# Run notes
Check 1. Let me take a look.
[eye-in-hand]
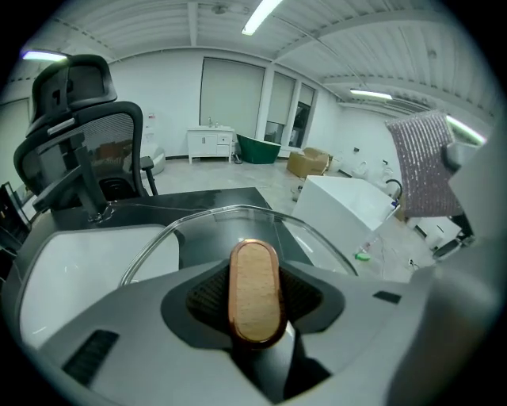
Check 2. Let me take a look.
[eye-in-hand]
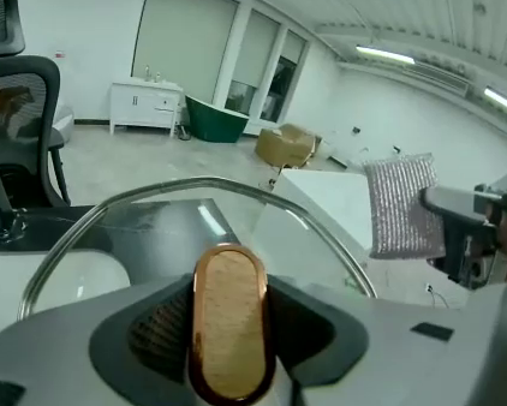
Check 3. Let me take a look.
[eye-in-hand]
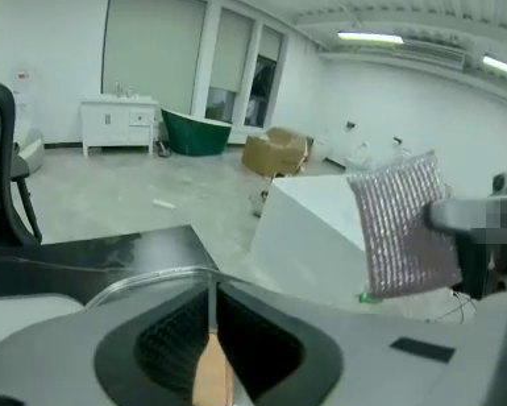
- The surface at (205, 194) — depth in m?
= 2.08
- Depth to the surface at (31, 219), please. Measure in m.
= 0.49
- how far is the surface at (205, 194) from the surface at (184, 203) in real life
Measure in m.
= 0.32
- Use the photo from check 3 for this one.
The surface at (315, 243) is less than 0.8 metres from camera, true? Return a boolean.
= false
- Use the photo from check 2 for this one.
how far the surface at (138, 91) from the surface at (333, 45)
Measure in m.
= 4.45
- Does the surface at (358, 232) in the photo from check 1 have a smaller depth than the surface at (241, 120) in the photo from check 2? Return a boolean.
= true
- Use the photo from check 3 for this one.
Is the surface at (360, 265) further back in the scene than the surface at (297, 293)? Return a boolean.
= false
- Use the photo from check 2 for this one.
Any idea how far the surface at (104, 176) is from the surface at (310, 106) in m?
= 4.73
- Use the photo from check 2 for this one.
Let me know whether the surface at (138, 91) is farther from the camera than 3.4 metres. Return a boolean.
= false
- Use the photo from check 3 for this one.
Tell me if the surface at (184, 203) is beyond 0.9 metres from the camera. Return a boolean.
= true
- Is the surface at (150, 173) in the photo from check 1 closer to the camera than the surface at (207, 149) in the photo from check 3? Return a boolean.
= true
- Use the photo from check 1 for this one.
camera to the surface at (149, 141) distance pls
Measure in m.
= 2.02
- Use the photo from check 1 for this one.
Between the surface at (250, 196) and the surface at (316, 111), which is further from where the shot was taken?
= surface at (316, 111)
